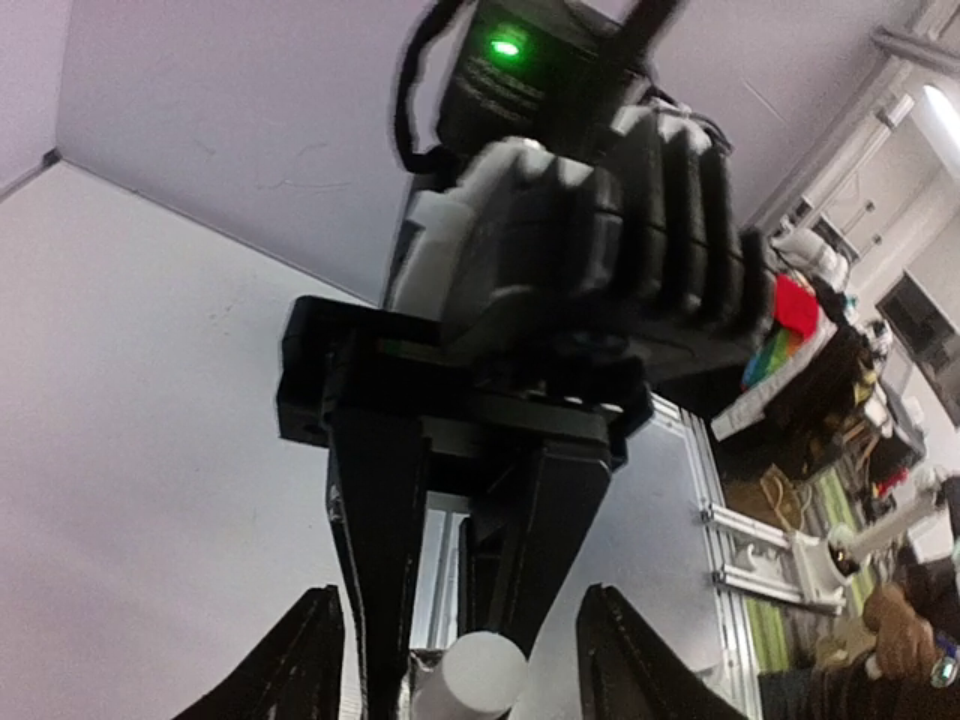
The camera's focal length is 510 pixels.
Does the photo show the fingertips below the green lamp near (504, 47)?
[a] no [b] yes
[b] yes

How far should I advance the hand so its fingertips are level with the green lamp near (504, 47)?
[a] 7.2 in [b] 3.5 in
[b] 3.5 in

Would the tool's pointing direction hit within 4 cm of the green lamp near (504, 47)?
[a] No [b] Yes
[a] No

